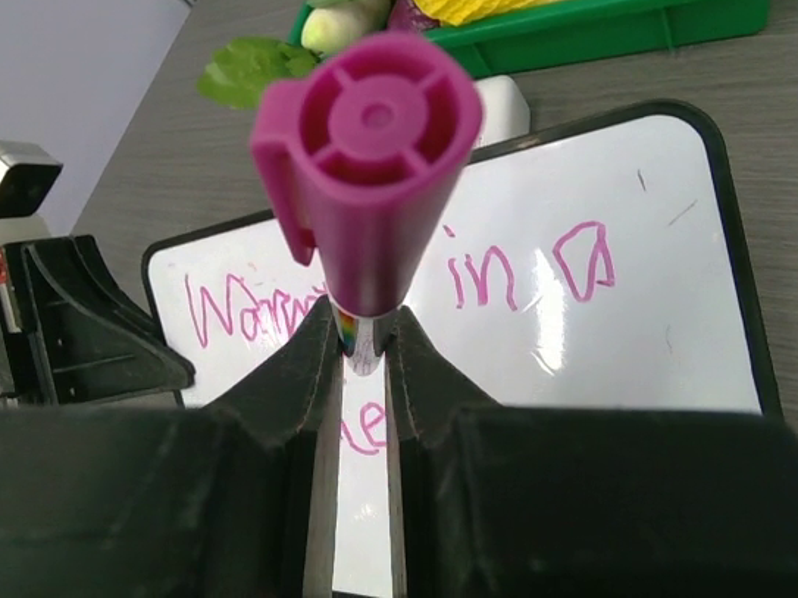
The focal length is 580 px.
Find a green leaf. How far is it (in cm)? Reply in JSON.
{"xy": [247, 65], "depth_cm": 46.3}
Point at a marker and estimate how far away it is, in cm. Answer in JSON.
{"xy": [362, 146], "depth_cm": 4.7}
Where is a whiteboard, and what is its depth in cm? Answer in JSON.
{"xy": [584, 266], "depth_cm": 21.5}
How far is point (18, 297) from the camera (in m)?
0.316
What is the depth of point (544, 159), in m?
0.215
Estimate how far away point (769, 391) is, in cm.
19.1
